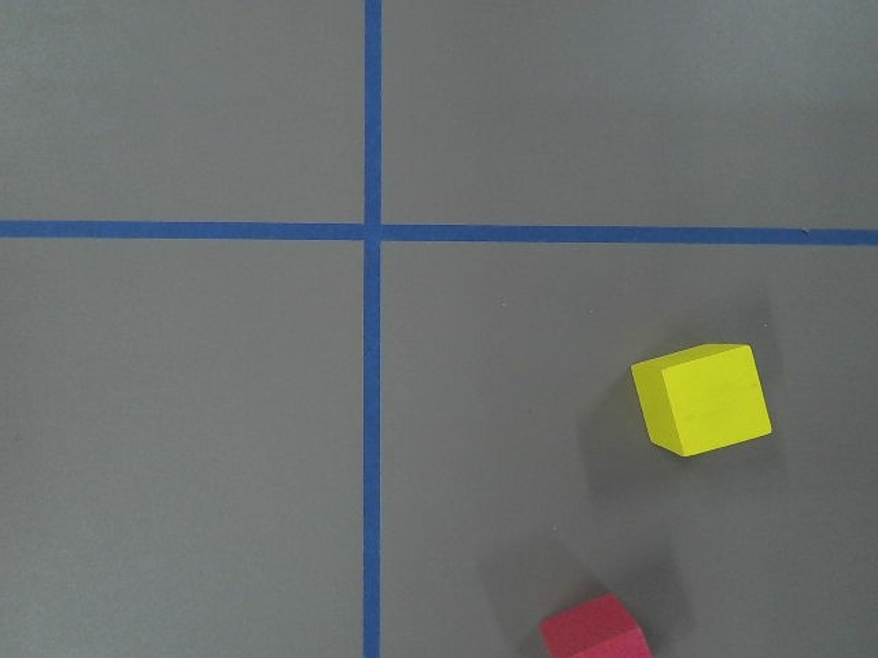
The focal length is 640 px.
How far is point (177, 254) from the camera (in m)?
0.375
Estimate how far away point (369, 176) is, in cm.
38.0
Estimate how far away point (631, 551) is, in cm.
38.8
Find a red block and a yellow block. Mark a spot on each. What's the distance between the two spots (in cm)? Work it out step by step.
Red block: pixel (598, 629), depth ≈ 35.1 cm
Yellow block: pixel (703, 400), depth ≈ 33.8 cm
Difference across the image ≈ 13.8 cm
Depth difference = 35.1 - 33.8 = 1.3 cm
Distance = √(difference across the image² + depth difference²) = √(13.8² + 1.3²) = 13.9 cm
